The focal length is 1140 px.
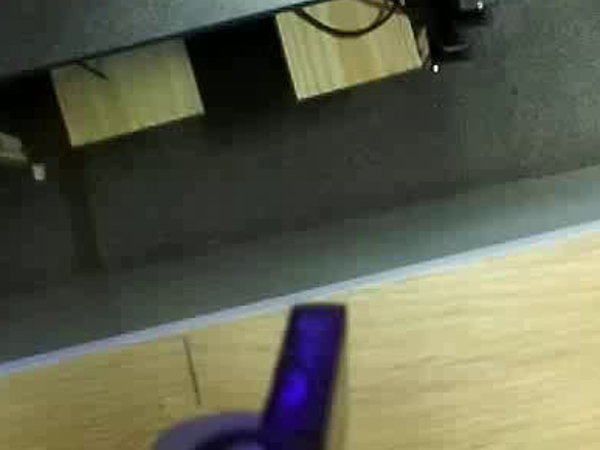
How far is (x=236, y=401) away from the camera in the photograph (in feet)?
1.415

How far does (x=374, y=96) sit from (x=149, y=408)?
89.4 centimetres

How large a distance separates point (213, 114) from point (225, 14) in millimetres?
790

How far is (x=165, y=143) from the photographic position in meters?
1.285

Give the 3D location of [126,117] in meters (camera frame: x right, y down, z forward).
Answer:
(-0.179, -0.113, 1.218)

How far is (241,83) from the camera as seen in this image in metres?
1.286

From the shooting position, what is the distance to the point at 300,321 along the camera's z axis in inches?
5.86

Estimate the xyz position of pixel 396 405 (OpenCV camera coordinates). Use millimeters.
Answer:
(37, 69, 432)

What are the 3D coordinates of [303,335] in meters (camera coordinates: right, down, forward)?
(0.001, 0.014, 0.144)

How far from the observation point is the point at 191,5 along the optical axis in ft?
1.639

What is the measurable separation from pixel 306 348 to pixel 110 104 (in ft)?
3.623

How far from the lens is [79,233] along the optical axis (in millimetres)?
1284

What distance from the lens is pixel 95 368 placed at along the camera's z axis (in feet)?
1.407

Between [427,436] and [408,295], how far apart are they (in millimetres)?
55

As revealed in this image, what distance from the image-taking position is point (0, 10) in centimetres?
50.0

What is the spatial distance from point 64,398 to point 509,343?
16.8cm

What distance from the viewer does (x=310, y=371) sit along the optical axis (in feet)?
0.443
